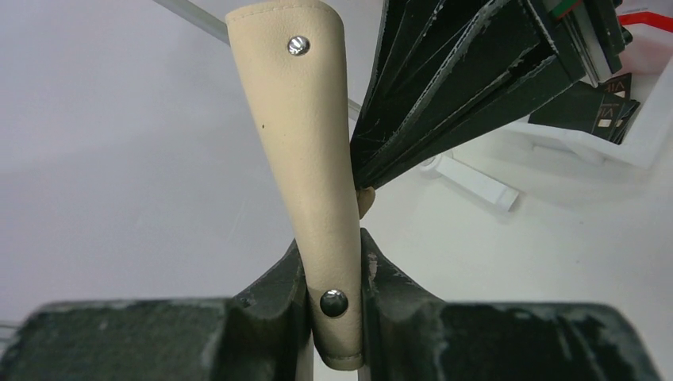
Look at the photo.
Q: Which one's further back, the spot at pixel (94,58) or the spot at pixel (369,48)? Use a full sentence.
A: Looking at the spot at pixel (94,58) and the spot at pixel (369,48), the one further back is the spot at pixel (369,48).
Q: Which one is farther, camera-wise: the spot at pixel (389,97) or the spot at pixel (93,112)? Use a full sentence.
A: Checking the spot at pixel (389,97) against the spot at pixel (93,112), the farther from the camera turns out to be the spot at pixel (93,112).
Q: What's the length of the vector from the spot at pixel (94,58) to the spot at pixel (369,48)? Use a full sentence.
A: In the real scene, the spot at pixel (94,58) and the spot at pixel (369,48) are separated by 48.1 centimetres, point to point.
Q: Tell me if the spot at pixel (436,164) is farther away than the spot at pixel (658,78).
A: yes
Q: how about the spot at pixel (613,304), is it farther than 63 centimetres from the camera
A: no
